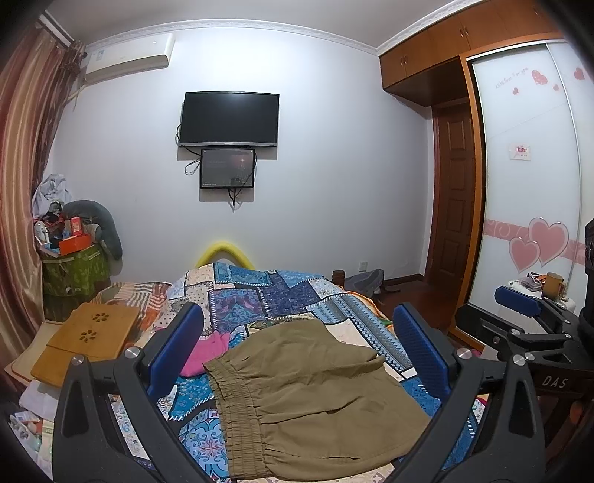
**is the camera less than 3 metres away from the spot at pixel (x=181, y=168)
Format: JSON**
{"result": true}

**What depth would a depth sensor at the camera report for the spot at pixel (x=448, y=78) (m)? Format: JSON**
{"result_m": 1.3}

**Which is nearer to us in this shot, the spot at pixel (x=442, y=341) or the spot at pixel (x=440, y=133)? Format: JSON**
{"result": "spot at pixel (x=442, y=341)"}

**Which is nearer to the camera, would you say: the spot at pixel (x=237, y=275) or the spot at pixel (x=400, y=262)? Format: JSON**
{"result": "spot at pixel (x=237, y=275)"}

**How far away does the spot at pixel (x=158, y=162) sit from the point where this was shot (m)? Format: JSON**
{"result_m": 1.4}

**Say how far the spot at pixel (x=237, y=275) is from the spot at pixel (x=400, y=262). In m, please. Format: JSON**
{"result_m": 2.0}

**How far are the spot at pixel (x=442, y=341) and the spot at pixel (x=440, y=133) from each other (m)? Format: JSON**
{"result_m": 2.7}

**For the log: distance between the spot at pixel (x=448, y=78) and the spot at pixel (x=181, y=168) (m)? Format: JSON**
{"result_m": 2.3}

